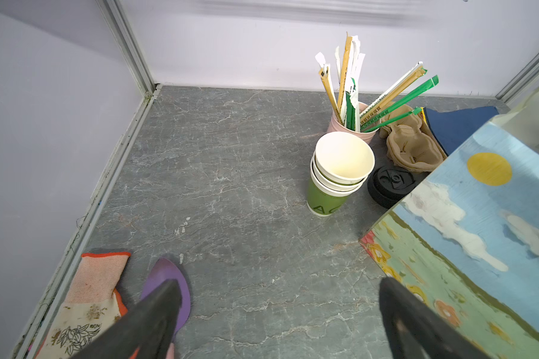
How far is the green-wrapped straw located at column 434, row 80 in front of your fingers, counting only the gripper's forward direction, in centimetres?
28.7 cm
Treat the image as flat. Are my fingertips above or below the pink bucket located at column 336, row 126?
below
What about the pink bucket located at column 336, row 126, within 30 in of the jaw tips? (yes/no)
yes
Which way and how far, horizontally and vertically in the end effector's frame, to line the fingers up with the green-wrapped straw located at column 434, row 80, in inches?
right: 10.1 in, up: 2.9 in
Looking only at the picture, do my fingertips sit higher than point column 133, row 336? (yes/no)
yes
